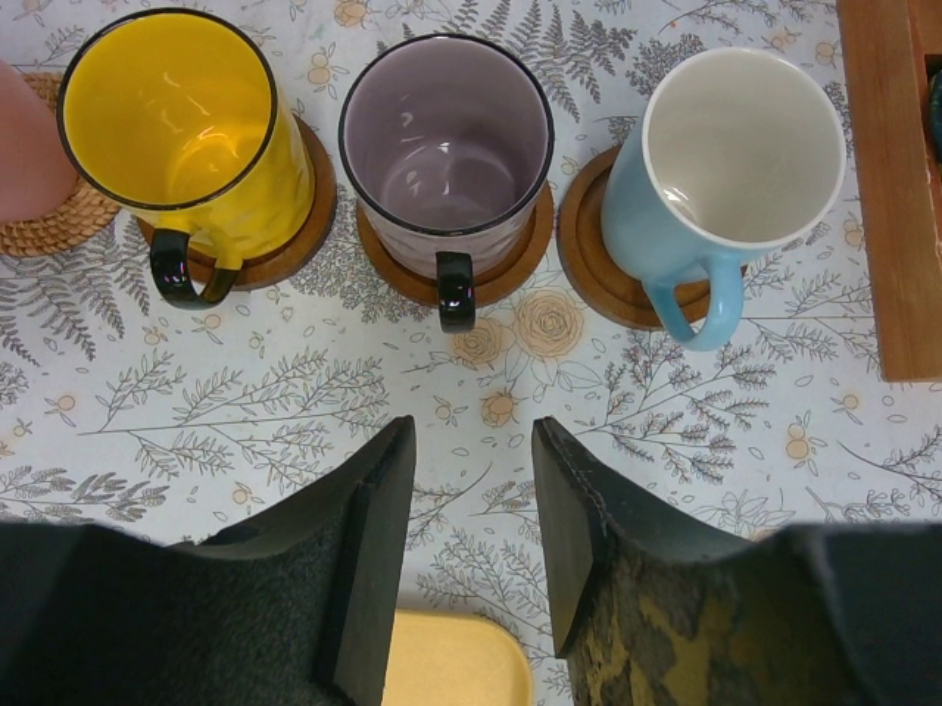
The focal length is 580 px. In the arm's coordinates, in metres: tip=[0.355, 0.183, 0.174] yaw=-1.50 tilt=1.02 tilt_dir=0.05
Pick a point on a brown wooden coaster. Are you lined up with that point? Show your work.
Brown wooden coaster: pixel (495, 283)
Spot straight below the gripper: (467, 437)
Offset right in the image ≈ 0.016 m
Offset up in the image ≈ 0.083 m
Image right, in the arm's axes = (cos(yaw), sin(yaw)) = (cos(-1.50), sin(-1.50)) = (0.071, -0.997)
Image up, in the arm's axes = (-sin(yaw), cos(yaw)) = (0.997, 0.071)
Move = offset right × image right + offset up × image up = 0.016 × (0.071, -0.997) + 0.083 × (0.997, 0.071) = (0.084, -0.010) m
Goal = tip + move = (0.355, 0.183) + (0.084, -0.010) = (0.439, 0.173) m
Length of the move = √(0.084² + (-0.010)²) = 0.085 m
Lined up (within 0.02 m)? 0.085 ≥ 0.02, so no
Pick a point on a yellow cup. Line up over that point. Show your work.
Yellow cup: pixel (178, 125)
Spot straight below the gripper: (467, 437)
Offset right in the image ≈ -0.149 m
Offset up in the image ≈ 0.159 m
Image right, in the arm's axes = (cos(yaw), sin(yaw)) = (cos(-1.50), sin(-1.50)) = (0.071, -0.997)
Image up, in the arm's axes = (-sin(yaw), cos(yaw)) = (0.997, 0.071)
Move = offset right × image right + offset up × image up = -0.149 × (0.071, -0.997) + 0.159 × (0.997, 0.071) = (0.148, 0.160) m
Goal = tip + move = (0.355, 0.183) + (0.148, 0.160) = (0.503, 0.343) m
Length of the move = √(0.148² + 0.160²) = 0.218 m
Lined up already (within 0.02 m)? 0.218 ≥ 0.02, so no
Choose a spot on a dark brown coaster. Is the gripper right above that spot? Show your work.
Dark brown coaster: pixel (275, 265)
Spot straight below the gripper: (467, 437)
Offset right in the image ≈ -0.103 m
Offset up in the image ≈ 0.091 m
Image right, in the arm's axes = (cos(yaw), sin(yaw)) = (cos(-1.50), sin(-1.50)) = (0.071, -0.997)
Image up, in the arm's axes = (-sin(yaw), cos(yaw)) = (0.997, 0.071)
Move = offset right × image right + offset up × image up = -0.103 × (0.071, -0.997) + 0.091 × (0.997, 0.071) = (0.083, 0.109) m
Goal = tip + move = (0.355, 0.183) + (0.083, 0.109) = (0.438, 0.292) m
Length of the move = √(0.083² + 0.109²) = 0.137 m
Lined up (within 0.02 m)? 0.137 ≥ 0.02, so no
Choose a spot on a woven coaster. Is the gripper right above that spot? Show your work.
Woven coaster: pixel (86, 212)
Spot straight below the gripper: (467, 437)
Offset right in the image ≈ -0.211 m
Offset up in the image ≈ 0.122 m
Image right, in the arm's axes = (cos(yaw), sin(yaw)) = (cos(-1.50), sin(-1.50)) = (0.071, -0.997)
Image up, in the arm's axes = (-sin(yaw), cos(yaw)) = (0.997, 0.071)
Move = offset right × image right + offset up × image up = -0.211 × (0.071, -0.997) + 0.122 × (0.997, 0.071) = (0.107, 0.219) m
Goal = tip + move = (0.355, 0.183) + (0.107, 0.219) = (0.462, 0.402) m
Length of the move = √(0.107² + 0.219²) = 0.244 m
Lined up (within 0.02 m)? 0.244 ≥ 0.02, so no
